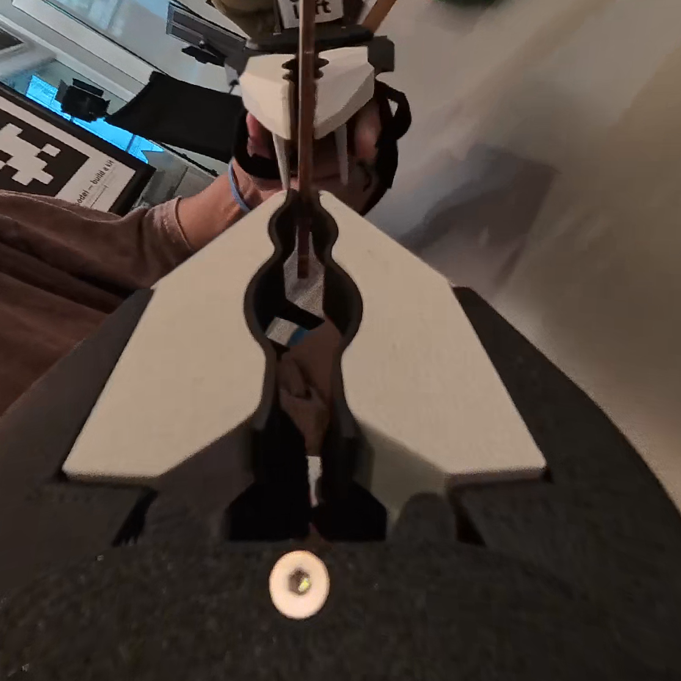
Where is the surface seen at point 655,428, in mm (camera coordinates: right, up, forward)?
(91, -23, 157)

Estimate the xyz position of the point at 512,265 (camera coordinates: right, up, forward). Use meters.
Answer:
(0.080, 0.038, 0.233)

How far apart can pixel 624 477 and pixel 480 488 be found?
1.9cm

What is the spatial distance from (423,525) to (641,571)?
0.02 metres

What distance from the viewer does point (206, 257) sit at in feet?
0.33

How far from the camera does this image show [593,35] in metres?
0.24

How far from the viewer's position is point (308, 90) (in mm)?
136

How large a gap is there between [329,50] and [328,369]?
226mm

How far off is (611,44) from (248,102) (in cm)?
18.5

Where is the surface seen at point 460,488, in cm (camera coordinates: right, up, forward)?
(1.5, -1.8, 6.8)

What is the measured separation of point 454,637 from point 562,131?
0.25 meters

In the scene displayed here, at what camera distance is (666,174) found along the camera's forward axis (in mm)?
181

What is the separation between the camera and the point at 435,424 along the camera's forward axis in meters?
0.07

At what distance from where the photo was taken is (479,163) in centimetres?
29.1

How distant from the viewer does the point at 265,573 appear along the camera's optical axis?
56 millimetres

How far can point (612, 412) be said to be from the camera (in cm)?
16.9

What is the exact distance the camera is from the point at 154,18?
426.9 cm

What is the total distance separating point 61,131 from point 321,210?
2.483 feet
